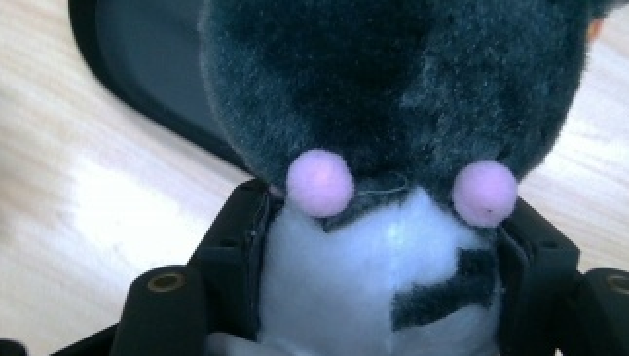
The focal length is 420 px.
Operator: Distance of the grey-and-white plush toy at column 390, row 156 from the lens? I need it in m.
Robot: Roughly 0.073 m from the viewpoint.
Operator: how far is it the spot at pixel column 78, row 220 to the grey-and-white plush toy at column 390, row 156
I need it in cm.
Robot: 29.4 cm or so.
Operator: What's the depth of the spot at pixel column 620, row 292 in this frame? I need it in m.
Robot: Somewhere near 0.065 m.
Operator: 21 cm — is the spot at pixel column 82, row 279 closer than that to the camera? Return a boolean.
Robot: false
